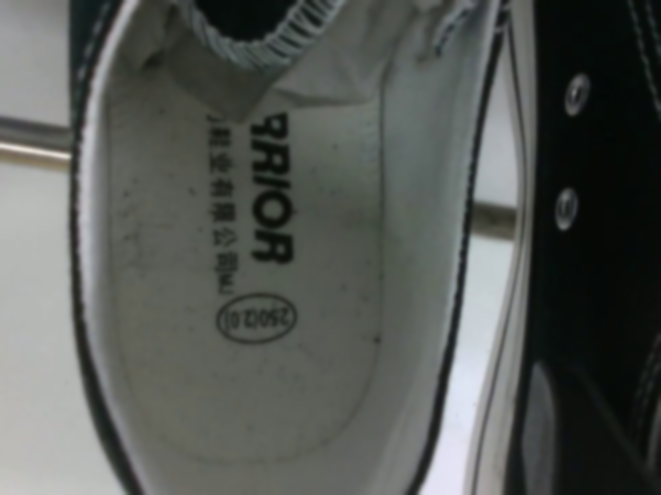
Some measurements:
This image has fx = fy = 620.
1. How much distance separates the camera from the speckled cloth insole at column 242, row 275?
Its depth is about 134mm.
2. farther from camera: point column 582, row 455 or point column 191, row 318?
Point column 191, row 318 is more distant.
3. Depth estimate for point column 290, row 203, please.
It's 136mm away.
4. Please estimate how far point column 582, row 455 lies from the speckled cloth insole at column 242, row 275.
77mm or so.
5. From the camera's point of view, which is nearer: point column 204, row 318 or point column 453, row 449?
Closer: point column 204, row 318
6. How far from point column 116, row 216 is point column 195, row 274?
It comes to 19mm.
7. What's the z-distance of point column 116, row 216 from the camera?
Maybe 129mm.
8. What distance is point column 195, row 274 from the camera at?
Around 132mm.
